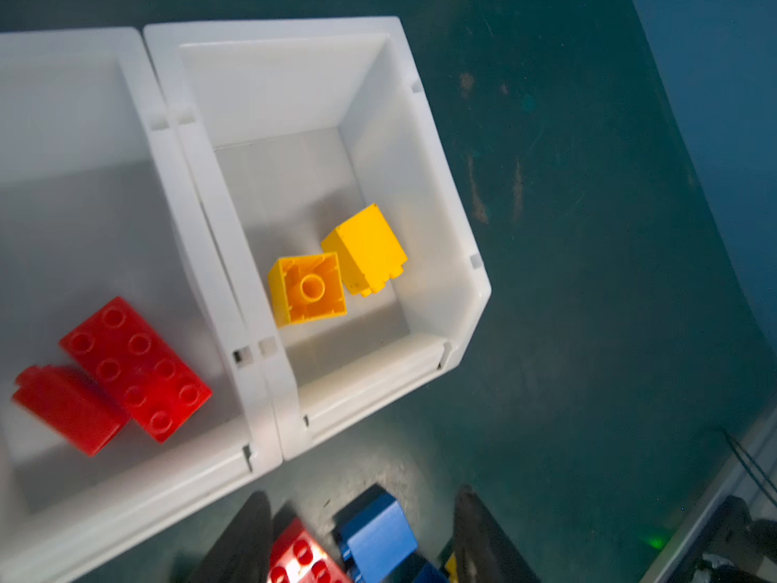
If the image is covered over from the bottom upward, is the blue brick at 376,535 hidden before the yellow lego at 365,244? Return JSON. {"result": "yes"}
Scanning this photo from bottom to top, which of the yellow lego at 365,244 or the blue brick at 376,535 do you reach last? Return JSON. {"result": "the yellow lego"}
